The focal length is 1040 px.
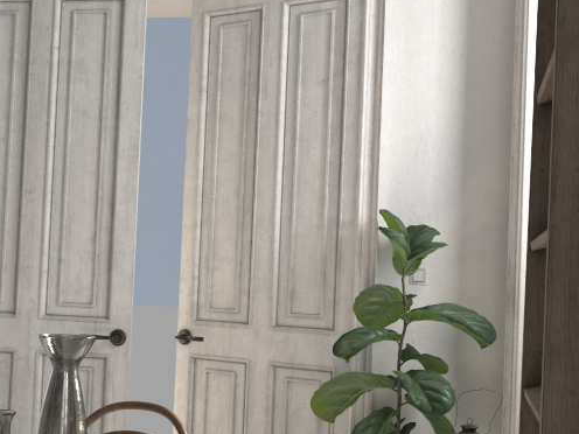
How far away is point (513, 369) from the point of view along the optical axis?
4315 mm

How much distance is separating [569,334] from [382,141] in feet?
11.5

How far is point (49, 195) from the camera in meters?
5.11

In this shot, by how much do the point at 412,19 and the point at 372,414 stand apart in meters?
1.83

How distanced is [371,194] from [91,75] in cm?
153

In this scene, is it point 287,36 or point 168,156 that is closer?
point 287,36

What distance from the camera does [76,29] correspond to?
516 cm

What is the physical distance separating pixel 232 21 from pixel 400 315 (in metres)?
1.89

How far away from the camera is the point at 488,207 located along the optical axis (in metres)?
4.72

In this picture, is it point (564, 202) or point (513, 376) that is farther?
point (513, 376)

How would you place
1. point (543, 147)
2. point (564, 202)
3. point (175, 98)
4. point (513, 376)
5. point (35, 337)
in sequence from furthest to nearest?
point (175, 98) → point (35, 337) → point (513, 376) → point (543, 147) → point (564, 202)

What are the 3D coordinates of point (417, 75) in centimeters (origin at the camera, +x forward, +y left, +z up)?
(482, -59, 65)

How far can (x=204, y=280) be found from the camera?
5300 mm

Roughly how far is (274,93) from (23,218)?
4.58ft

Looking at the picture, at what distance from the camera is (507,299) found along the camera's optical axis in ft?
14.5

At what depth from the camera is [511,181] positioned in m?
4.46

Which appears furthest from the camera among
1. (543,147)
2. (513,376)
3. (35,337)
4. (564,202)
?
(35,337)

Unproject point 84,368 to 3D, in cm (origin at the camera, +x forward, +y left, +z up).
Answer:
(502, 101, -74)

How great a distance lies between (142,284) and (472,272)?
141 feet

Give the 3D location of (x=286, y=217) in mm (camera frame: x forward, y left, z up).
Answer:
(5062, 16, -3)

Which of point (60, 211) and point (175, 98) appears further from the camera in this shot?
point (175, 98)

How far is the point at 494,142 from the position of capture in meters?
4.74

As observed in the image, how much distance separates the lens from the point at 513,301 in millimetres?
4399
